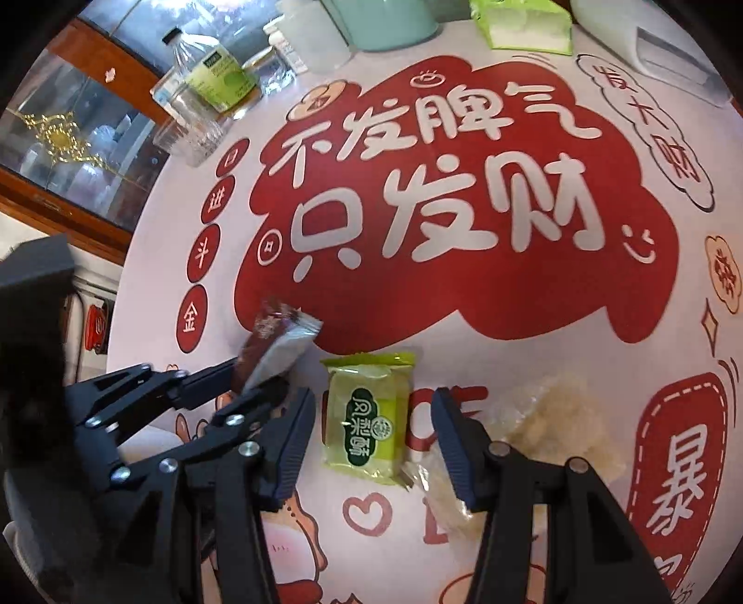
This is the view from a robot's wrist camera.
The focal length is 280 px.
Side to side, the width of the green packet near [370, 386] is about 0.040 m.
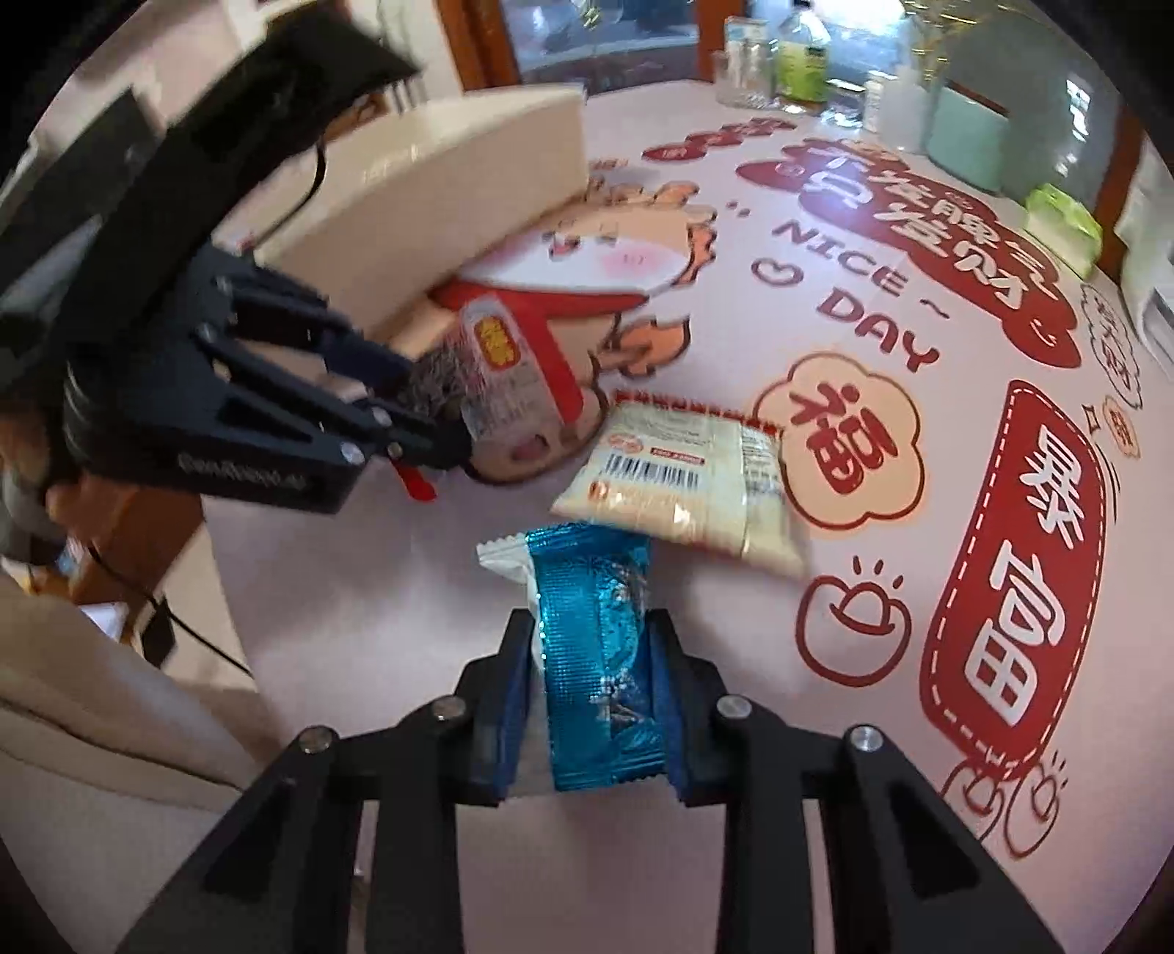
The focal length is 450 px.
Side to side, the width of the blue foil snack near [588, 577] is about 0.027 m.
